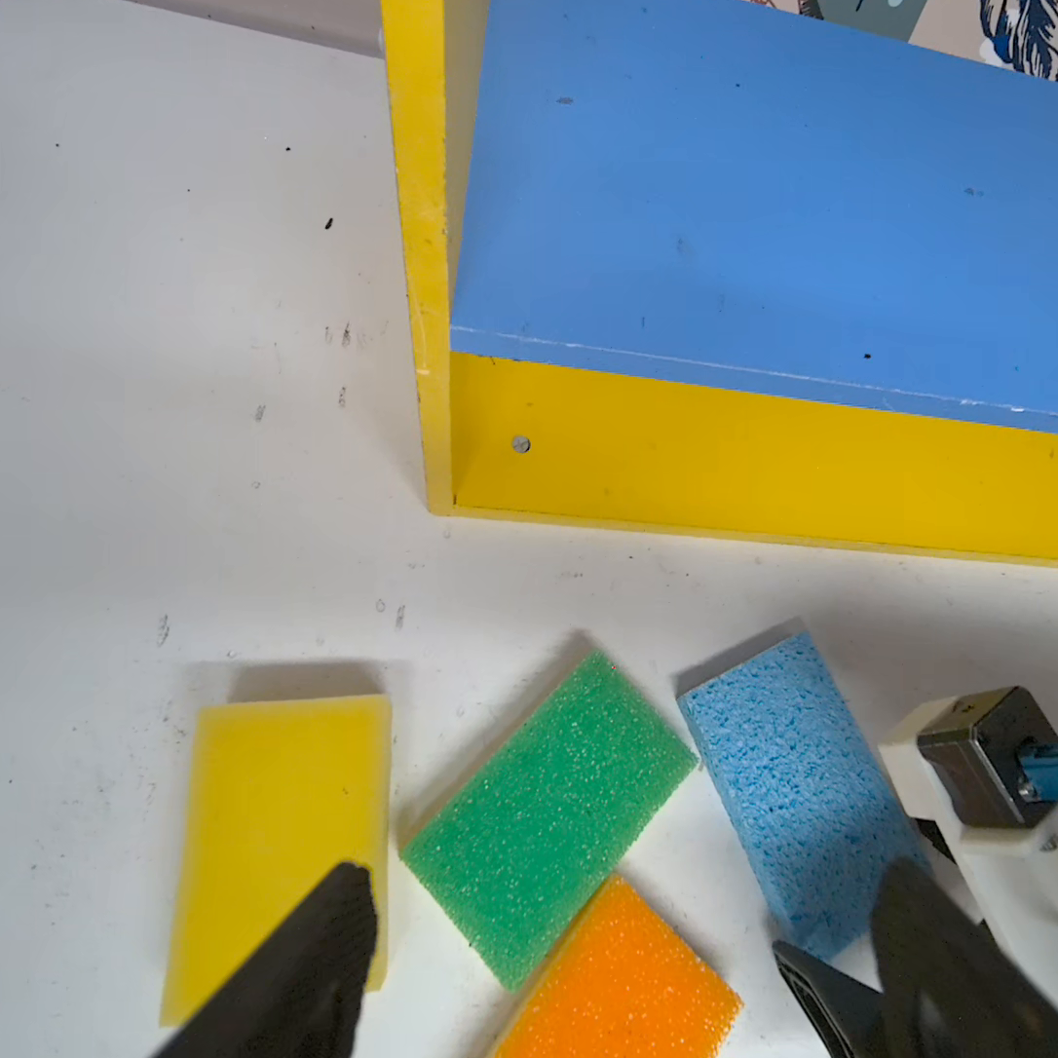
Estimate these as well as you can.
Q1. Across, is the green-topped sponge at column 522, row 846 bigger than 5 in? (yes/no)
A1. no

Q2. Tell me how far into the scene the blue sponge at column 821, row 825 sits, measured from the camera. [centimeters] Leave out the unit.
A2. 30.6

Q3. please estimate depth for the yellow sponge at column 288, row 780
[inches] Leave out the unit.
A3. 9.9

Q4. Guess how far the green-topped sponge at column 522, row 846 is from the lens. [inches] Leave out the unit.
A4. 10.6

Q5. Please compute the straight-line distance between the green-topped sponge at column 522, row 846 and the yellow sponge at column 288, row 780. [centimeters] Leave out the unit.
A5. 9.4

